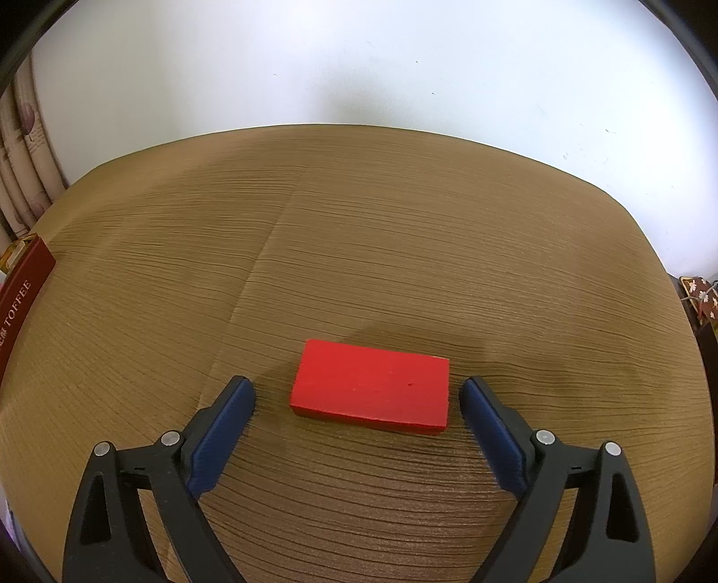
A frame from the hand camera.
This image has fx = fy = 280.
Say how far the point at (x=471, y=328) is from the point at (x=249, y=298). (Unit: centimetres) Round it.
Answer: around 14 cm
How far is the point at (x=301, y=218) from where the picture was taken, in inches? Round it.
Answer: around 8 in
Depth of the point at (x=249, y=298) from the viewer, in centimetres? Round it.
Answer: around 16 cm
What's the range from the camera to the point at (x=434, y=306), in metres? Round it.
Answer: around 0.16 m
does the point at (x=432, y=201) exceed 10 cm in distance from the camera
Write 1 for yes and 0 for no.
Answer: 1
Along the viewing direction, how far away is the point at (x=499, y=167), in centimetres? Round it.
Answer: around 27 cm
